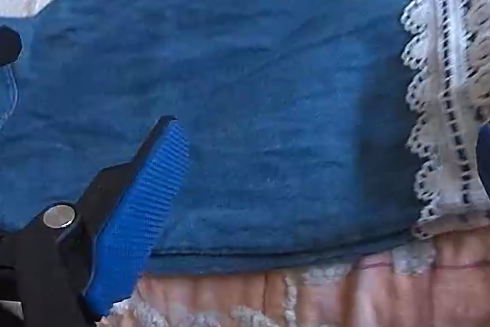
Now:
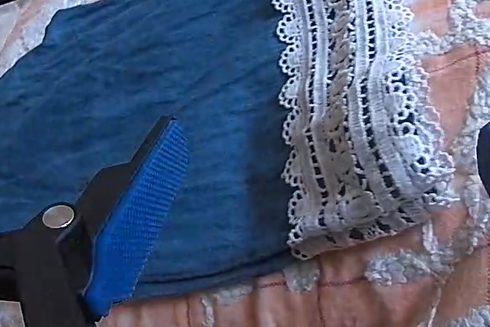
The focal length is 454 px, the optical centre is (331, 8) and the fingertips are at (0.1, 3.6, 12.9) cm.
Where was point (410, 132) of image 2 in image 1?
out of view
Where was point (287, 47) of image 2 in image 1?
[409, 3]
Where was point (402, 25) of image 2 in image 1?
out of view
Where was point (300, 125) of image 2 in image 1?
[432, 89]
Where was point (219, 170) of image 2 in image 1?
[322, 133]
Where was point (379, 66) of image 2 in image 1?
out of view
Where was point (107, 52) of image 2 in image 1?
out of view
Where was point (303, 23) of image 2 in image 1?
out of view
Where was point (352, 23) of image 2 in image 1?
out of view
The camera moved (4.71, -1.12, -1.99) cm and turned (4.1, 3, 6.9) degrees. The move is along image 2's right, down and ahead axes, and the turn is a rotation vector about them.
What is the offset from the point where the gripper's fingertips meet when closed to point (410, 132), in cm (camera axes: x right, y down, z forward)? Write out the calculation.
In image 1: out of view, so can't triangulate
Depth ≈ 14.5 cm
Right of the camera ≈ 2.6 cm
Down from the camera ≈ 4.1 cm
From the fingertips = (right, down, depth) - fingertips = (2.6, 4.1, 14.5) - (0.1, 3.6, 12.9) = (2.5, 0.5, 1.6) cm
Between the fingers? maybe
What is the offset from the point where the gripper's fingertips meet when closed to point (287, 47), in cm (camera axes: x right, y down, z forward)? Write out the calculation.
In image 1: (409, 3)
Lens distortion: small
Corrected for the turn = (409, 3) rotated by (-4.1, -3, -6.9) degrees = (386, 28)
Shift in x = 386 - 287 = 99 px
Pixels from centre = 386 - 331 = 55 px
Depth = (focal length × move right - pixels from centre × move ahead) / shift = (454 × 4.71 - 55 × (-1.99)) / 99 = (2138.34 - (-109.45)) / 99 = 2247.79 / 99 = 22.7 cm
Right of the camera = (x - centre x) × depth / focal length = (287 - 331) × 22.7 / 454 = -2.2 cm
Down from the camera = (y - centre y) × depth / focal length = (47 - 8) × 22.7 / 454 = 1.9 cm
From the fingertips = (right, down, depth) - fingertips = (-2.2, 1.9, 22.7) - (0.1, 3.6, 12.9) = (-2.3, -1.7, 9.8) cm
Between the fingers? no
